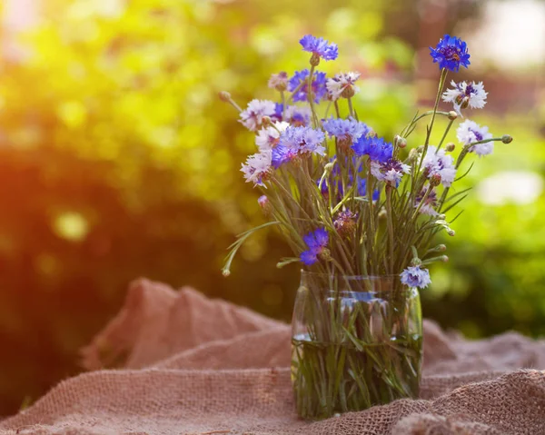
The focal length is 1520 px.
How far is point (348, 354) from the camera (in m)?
1.310
